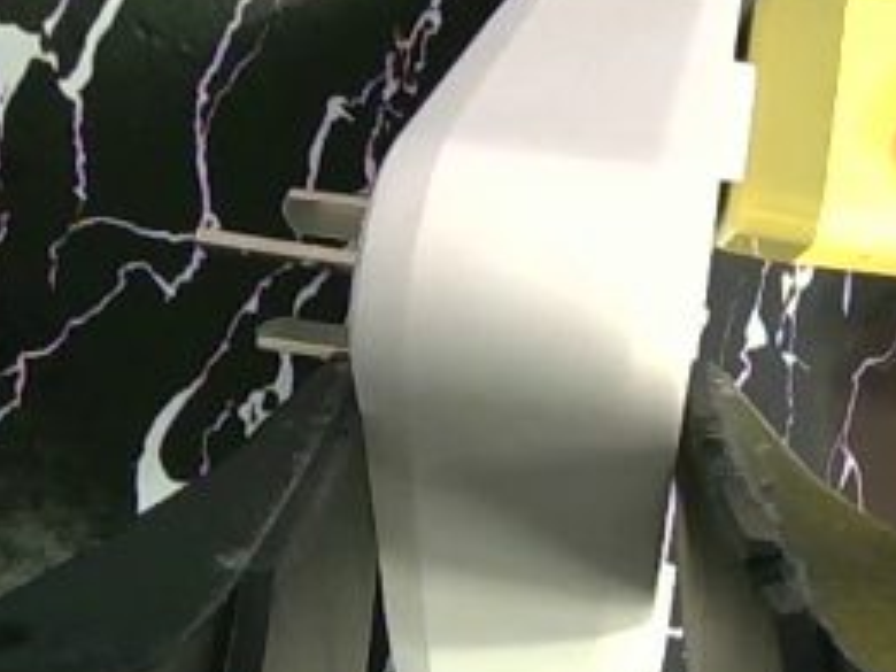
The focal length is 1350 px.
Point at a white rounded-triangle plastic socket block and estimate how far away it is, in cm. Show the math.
Pixel: (546, 201)
Endpoints: (354, 358), (680, 414)
Size in the image = √((680 - 354)² + (414 - 358)²) = 331 px
Real size ≈ 3.1 cm
Distance = focal length · real size / size in the image = 1350 · 3.1 / 331 = 12.6 cm
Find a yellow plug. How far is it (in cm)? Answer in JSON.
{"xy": [859, 56], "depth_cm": 19.4}
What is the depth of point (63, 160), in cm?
16.9
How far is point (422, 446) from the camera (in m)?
0.131
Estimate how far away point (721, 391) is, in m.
0.141
